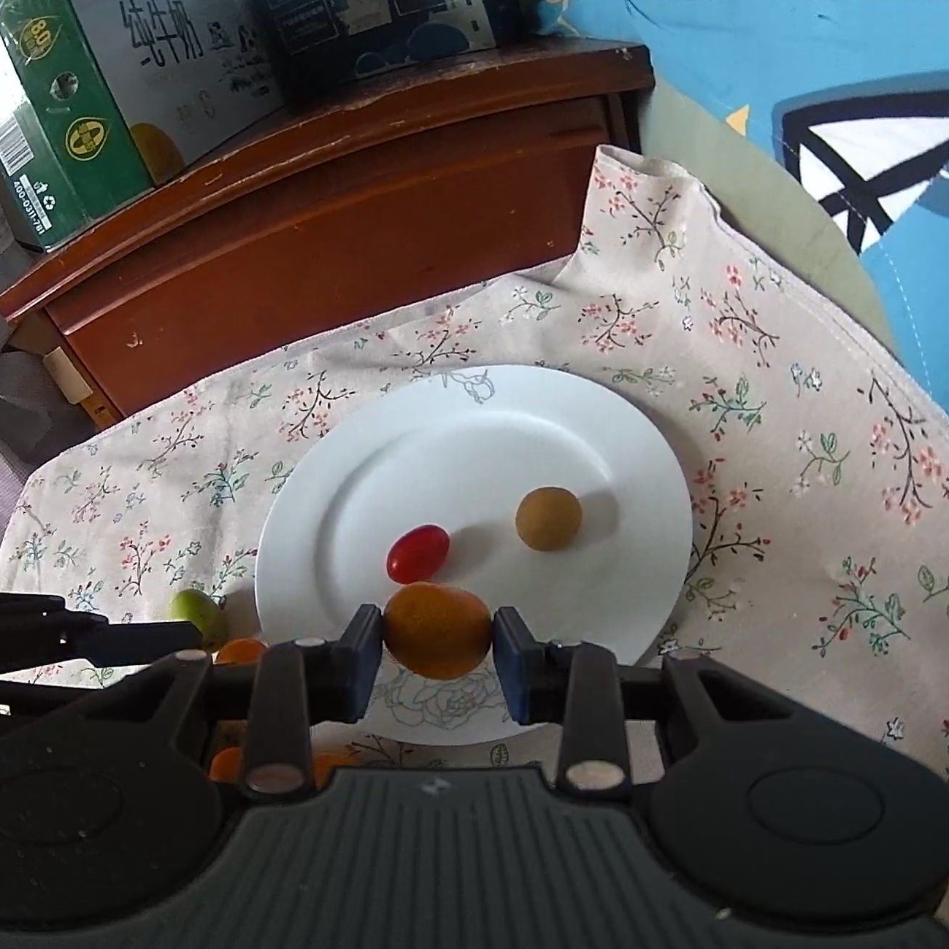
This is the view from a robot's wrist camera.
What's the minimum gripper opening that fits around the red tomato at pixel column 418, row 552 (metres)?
Best guess: 0.031 metres.
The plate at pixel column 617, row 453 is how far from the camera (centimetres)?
Maybe 24.6 centimetres.
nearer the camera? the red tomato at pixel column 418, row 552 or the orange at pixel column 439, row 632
It looks like the orange is nearer.
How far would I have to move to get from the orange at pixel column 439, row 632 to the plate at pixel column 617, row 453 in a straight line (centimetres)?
Approximately 15.0 centimetres.
